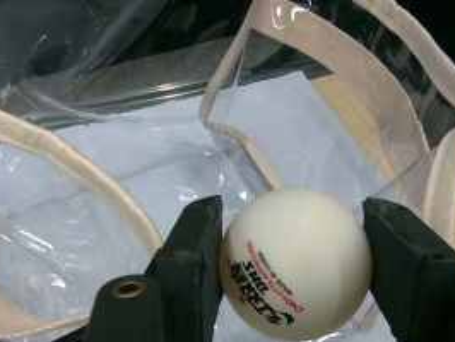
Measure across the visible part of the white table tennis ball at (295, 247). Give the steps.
True span ≈ 3.6 cm
Opposite edges: (295, 190), (295, 339)
Apparent span = 339 − 190 = 149 px
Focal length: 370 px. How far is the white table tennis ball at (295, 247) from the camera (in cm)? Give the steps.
Depth = focal length × true span / apparent span = 370 × 3.6 / 149 = 8.9 cm
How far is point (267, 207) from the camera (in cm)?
9.2
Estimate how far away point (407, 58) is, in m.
0.184
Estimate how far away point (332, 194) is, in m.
0.352
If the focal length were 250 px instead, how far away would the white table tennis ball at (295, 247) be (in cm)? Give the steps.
Depth = focal length × true span / apparent span = 250 × 3.6 / 149 = 6.0 cm
